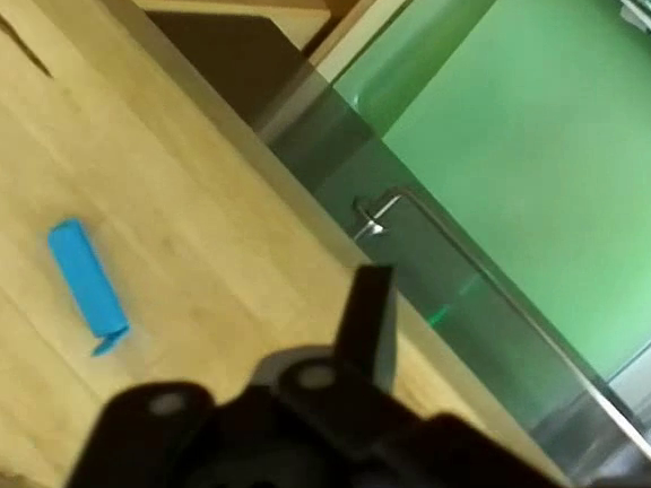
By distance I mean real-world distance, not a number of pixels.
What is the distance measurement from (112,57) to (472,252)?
0.686 ft

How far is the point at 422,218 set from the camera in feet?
1.483

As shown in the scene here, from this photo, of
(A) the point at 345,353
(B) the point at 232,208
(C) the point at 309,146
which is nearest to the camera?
(A) the point at 345,353

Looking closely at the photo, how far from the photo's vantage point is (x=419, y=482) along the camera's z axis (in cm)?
8.8

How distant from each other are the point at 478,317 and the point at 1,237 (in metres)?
0.235

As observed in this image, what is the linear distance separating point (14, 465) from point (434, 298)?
22.1cm

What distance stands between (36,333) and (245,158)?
140 millimetres

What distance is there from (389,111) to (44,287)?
377mm

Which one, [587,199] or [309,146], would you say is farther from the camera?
[587,199]

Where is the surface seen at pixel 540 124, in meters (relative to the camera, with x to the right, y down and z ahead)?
(0.173, -0.096, 0.646)

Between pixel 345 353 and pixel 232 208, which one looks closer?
pixel 345 353

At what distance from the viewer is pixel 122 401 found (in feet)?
0.378

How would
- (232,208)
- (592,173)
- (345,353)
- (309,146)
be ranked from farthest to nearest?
(592,173) → (309,146) → (232,208) → (345,353)

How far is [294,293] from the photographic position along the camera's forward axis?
349mm

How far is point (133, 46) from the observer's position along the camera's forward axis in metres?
0.356

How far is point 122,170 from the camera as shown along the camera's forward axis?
1.216 ft

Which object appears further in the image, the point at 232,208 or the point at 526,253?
the point at 526,253

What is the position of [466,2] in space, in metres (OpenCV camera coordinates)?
(0.114, -0.196, 0.655)

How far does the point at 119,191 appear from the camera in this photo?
374mm

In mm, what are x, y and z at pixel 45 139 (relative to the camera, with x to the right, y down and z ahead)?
(-120, -46, 384)

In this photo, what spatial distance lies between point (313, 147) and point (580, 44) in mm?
266

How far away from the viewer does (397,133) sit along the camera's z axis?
0.701m

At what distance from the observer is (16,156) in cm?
39.3
